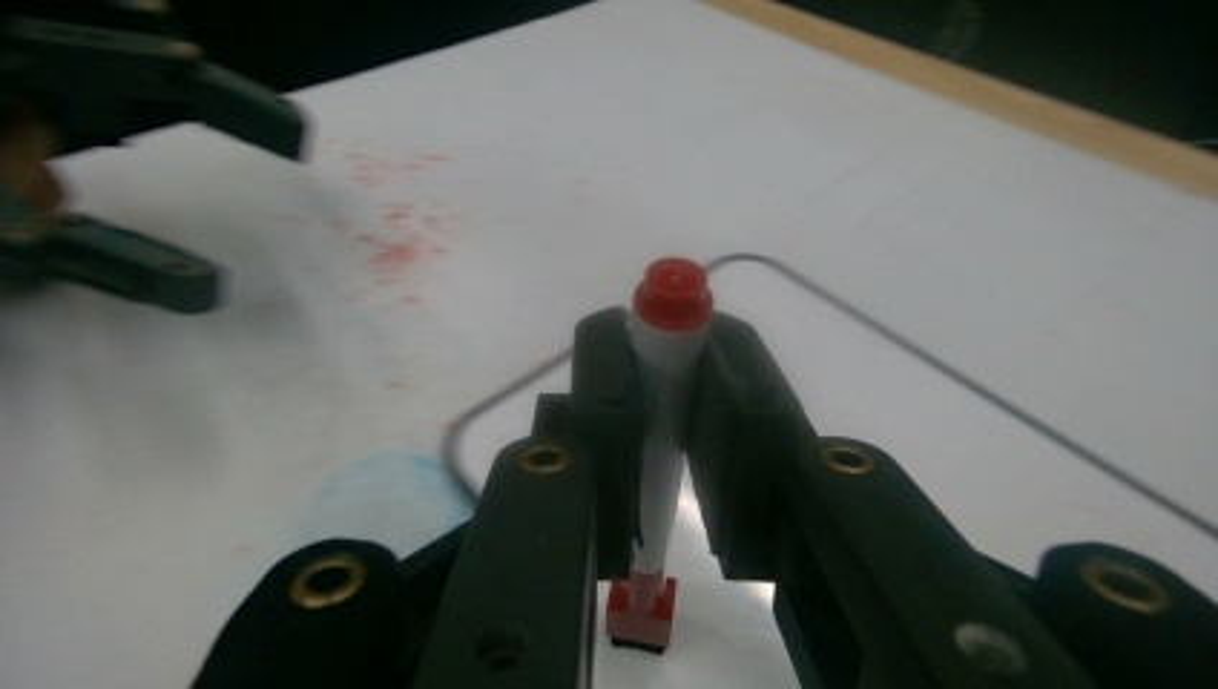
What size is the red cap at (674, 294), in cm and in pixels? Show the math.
Real size ≈ 1.1 cm
Endpoints: (636, 294), (710, 294)
Apparent size = 710 − 636 = 74 px
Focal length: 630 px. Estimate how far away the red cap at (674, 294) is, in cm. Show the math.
Depth = focal length × real size / apparent size = 630 × 1.1 / 74 = 9.4 cm
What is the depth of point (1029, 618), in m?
0.051
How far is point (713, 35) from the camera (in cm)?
44.0
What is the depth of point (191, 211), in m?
0.297
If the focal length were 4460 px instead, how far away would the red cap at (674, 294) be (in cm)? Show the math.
Depth = focal length × real size / apparent size = 4460 × 1.1 / 74 = 66.3 cm
